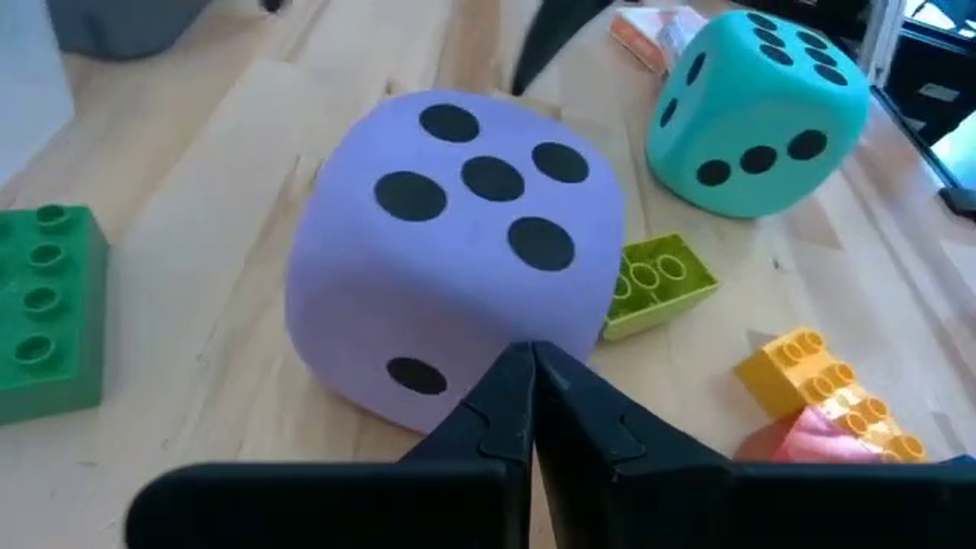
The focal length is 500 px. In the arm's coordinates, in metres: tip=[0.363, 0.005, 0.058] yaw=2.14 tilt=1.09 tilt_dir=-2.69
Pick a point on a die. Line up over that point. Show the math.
Die: at (455, 260)
Spot straight below the gripper: (476, 474)
Offset right in the picture ≈ -0.022 m
Offset up in the picture ≈ 0.015 m
Picture right, in the arm's axes = (cos(yaw), sin(yaw)) = (cos(2.14), sin(2.14)) = (-0.539, 0.842)
Picture up, in the arm's axes = (-sin(yaw), cos(yaw)) = (-0.842, -0.539)
Move = offset right * picture right + offset up * picture up = -0.022 * (-0.539, 0.842) + 0.015 * (-0.842, -0.539) = (-0.001, -0.027) m
Goal = tip + move = (0.363, 0.005) + (-0.001, -0.027) = (0.362, -0.022) m
Distance to move = sqrt((-0.001)^2 + (-0.027)^2) = 0.027 m
Lined up to begin with (within 0.02 m)? 0.027 >= 0.02, so no
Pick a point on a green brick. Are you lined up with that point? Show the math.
Green brick: at (52, 241)
Spot straight below the gripper: (476, 474)
Offset right in the picture ≈ -0.140 m
Offset up in the picture ≈ 0.050 m
Picture right, in the arm's axes = (cos(yaw), sin(yaw)) = (cos(2.14), sin(2.14)) = (-0.539, 0.842)
Picture up, in the arm's axes = (-sin(yaw), cos(yaw)) = (-0.842, -0.539)
Move = offset right * picture right + offset up * picture up = -0.140 * (-0.539, 0.842) + 0.050 * (-0.842, -0.539) = (0.033, -0.145) m
Goal = tip + move = (0.363, 0.005) + (0.033, -0.145) = (0.396, -0.140) m
Distance to move = sqrt(0.033^2 + (-0.145)^2) = 0.149 m
Lined up (within 0.02 m)? 0.149 >= 0.02, so no
